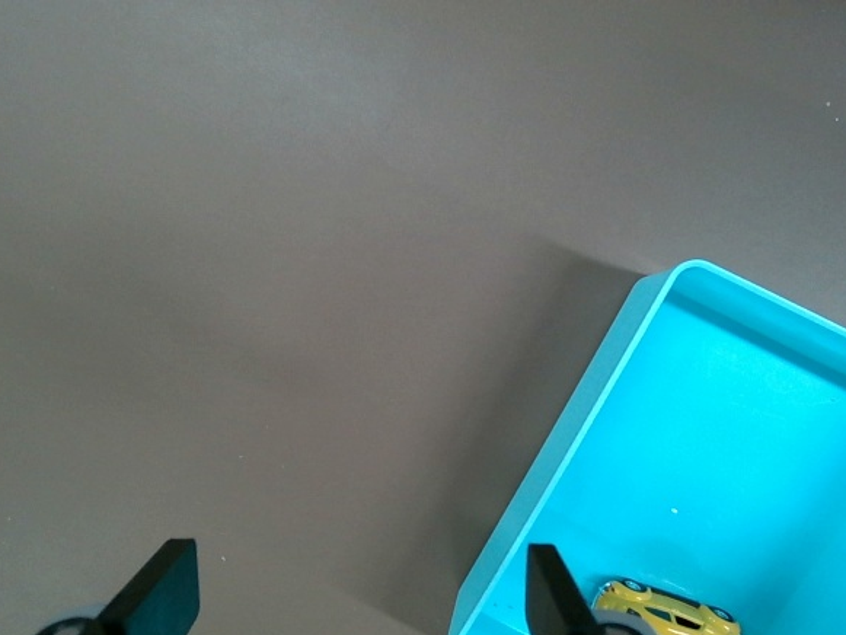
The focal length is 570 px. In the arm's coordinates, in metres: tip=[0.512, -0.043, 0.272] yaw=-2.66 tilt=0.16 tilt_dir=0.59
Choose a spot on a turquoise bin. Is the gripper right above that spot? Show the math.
Turquoise bin: pixel (696, 472)
Where the gripper would land: (442, 381)
Gap right in the image ≈ 0.189 m
Gap up in the image ≈ -0.065 m
Image right, in the arm's axes = (cos(yaw), sin(yaw)) = (cos(-2.66), sin(-2.66)) = (-0.886, -0.463)
Image up, in the arm's axes = (-sin(yaw), cos(yaw)) = (0.463, -0.886)
Move = gap right × image right + gap up × image up = 0.189 × (-0.886, -0.463) + (-0.065) × (0.463, -0.886) = (-0.198, -0.030) m
Goal = tip + move = (0.512, -0.043) + (-0.198, -0.030) = (0.314, -0.073) m
Distance to move = √((-0.198)² + (-0.030)²) = 0.200 m
Lined up (within 0.02 m)? 0.200 ≥ 0.02, so no
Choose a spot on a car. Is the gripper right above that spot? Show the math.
Car: pixel (686, 625)
Where the gripper would land: (442, 381)
Gap right in the image ≈ 0.179 m
Gap up in the image ≈ -0.171 m
Image right, in the arm's axes = (cos(yaw), sin(yaw)) = (cos(-2.66), sin(-2.66)) = (-0.886, -0.463)
Image up, in the arm's axes = (-sin(yaw), cos(yaw)) = (0.463, -0.886)
Move = gap right × image right + gap up × image up = 0.179 × (-0.886, -0.463) + (-0.171) × (0.463, -0.886) = (-0.238, 0.069) m
Goal = tip + move = (0.512, -0.043) + (-0.238, 0.069) = (0.274, 0.026) m
Distance to move = √((-0.238)² + 0.069²) = 0.248 m
Lined up (within 0.02 m)? 0.248 ≥ 0.02, so no
